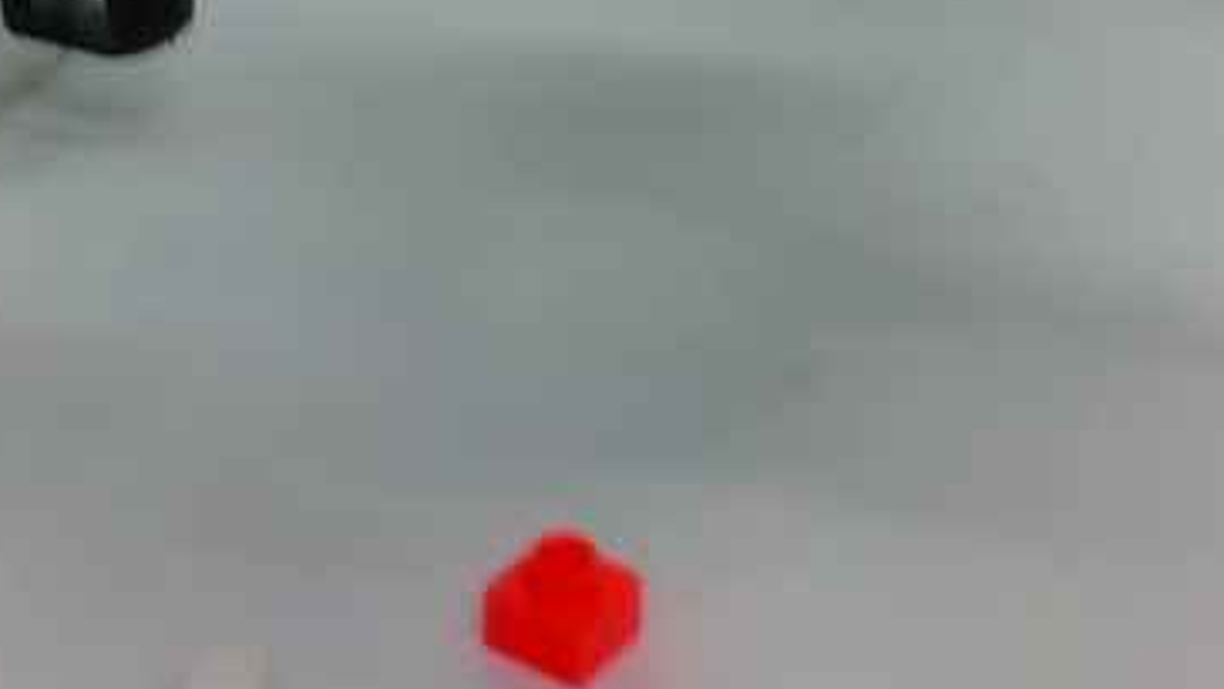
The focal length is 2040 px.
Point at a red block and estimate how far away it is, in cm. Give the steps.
Pixel: (563, 610)
Opposite edges: (504, 570), (620, 650)
Span in pixels = √((620 − 504)² + (650 − 570)²) = 141 px
Real span ≈ 1.8 cm
Distance from the camera = focal length × real span / span in pixels = 2040 × 1.8 / 141 = 26.0 cm
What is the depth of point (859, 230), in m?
0.393
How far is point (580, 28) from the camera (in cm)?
49.8
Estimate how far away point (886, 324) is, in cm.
35.7
